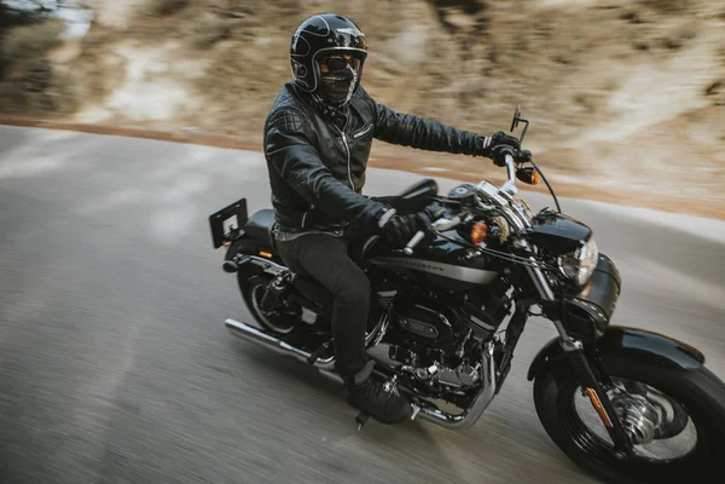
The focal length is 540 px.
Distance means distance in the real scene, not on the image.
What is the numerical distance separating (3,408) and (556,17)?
324 inches

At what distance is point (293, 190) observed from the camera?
2.54 metres

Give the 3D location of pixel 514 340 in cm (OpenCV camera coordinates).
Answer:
(66, 43, 233)

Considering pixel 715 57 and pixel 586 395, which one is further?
pixel 715 57

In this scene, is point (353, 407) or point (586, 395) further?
point (353, 407)

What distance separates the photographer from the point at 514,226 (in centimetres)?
211

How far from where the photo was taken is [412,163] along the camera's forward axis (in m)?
6.67

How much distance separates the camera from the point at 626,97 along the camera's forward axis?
7180 millimetres

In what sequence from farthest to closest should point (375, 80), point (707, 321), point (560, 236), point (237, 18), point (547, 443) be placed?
point (237, 18), point (375, 80), point (707, 321), point (547, 443), point (560, 236)

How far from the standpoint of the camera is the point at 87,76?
38.7ft

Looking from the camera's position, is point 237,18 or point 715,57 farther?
point 237,18

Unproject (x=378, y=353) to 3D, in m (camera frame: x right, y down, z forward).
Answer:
(0.08, 0.57, 2.75)

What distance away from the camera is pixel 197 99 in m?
10.6

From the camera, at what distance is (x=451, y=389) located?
2.49 meters

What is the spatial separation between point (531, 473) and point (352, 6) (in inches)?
378

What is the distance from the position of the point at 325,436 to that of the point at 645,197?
4.26m

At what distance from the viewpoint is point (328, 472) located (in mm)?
2389

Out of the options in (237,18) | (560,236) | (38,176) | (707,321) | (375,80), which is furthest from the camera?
(237,18)

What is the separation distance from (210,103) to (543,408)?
952cm

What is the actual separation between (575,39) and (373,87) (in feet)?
10.8

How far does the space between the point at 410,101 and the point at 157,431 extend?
7339 mm

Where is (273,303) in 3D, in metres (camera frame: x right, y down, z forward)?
(-0.47, 0.33, 2.88)

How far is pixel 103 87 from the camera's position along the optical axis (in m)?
11.6
